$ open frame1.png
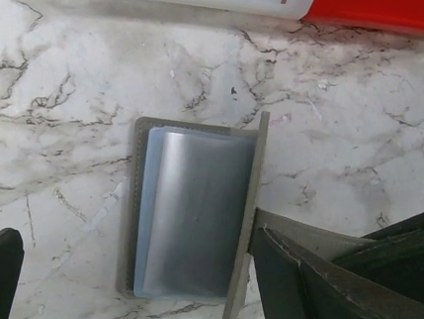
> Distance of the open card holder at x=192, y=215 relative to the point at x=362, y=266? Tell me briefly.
Straight line: 9.5 centimetres.
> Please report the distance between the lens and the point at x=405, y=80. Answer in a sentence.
It's about 30.7 centimetres away.
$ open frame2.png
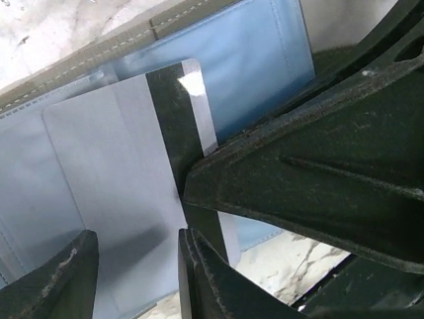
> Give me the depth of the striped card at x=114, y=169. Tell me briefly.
Somewhere near 14.3 centimetres.
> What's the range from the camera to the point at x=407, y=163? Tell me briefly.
Somewhere near 13.5 centimetres.
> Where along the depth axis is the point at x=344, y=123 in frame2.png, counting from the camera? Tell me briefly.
Maybe 13.5 centimetres.
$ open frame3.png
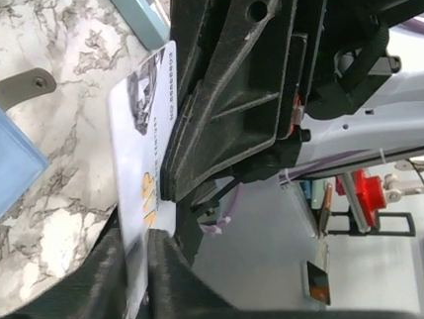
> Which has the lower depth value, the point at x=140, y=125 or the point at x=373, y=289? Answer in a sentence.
The point at x=140, y=125 is closest.
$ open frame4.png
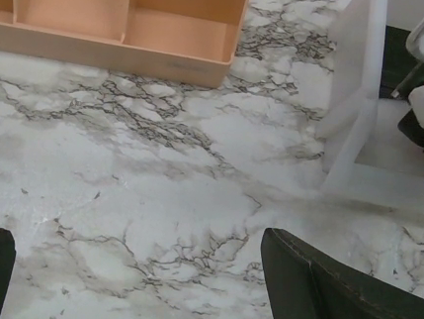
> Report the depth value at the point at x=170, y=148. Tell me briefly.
34.2 centimetres or so.
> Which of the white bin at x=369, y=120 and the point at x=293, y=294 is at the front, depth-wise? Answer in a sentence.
Pretty sure it's the point at x=293, y=294.
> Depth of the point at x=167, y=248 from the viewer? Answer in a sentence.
The point at x=167, y=248 sits about 32.1 centimetres away.
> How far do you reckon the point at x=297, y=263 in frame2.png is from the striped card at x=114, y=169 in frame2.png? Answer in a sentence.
I'd say 11.9 centimetres.
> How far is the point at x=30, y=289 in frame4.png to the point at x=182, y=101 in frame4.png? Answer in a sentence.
My estimate is 18.8 centimetres.
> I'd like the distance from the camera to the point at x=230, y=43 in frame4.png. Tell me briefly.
About 34.3 centimetres from the camera.
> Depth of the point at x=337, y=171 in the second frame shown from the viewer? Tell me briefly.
13.8 centimetres or so.
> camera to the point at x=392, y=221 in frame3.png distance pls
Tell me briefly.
Depth: 282.2 centimetres.
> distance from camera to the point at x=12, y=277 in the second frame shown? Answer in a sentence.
That's 13.4 centimetres.
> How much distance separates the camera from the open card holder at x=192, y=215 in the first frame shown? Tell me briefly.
Maybe 22.7 centimetres.
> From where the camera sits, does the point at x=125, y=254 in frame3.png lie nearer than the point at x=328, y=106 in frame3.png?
Yes
